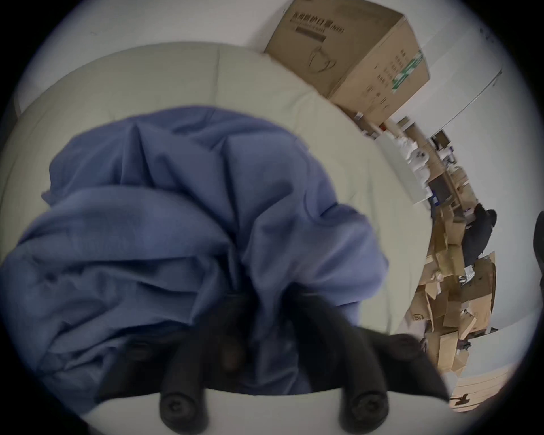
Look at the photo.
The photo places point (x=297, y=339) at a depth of 73 mm.
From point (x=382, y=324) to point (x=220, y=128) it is 321 mm.
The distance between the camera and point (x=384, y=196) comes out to 295 mm.
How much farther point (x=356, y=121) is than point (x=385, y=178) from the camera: 127 mm.
